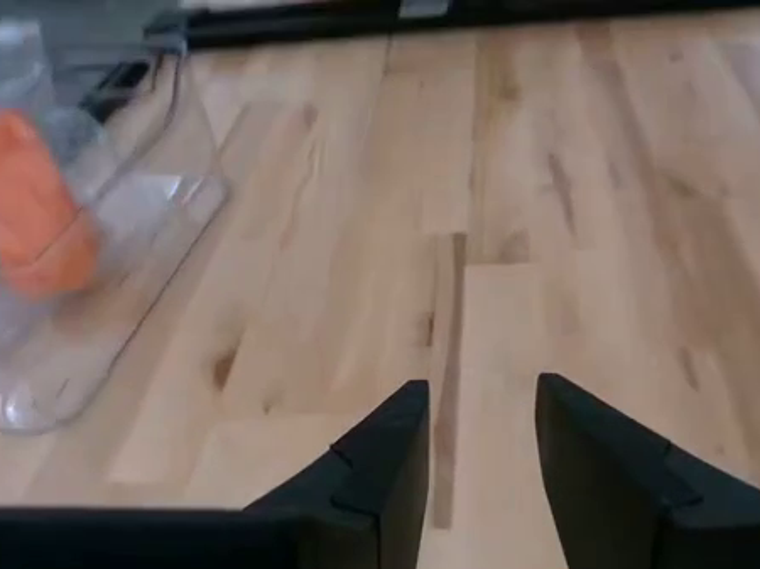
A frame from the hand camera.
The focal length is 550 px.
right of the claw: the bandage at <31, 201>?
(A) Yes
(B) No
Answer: B
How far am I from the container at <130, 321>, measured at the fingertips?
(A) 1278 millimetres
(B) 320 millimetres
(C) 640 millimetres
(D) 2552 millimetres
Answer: B
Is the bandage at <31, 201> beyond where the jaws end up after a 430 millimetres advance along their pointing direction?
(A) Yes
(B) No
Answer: B
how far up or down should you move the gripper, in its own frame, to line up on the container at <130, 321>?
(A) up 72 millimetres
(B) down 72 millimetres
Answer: B
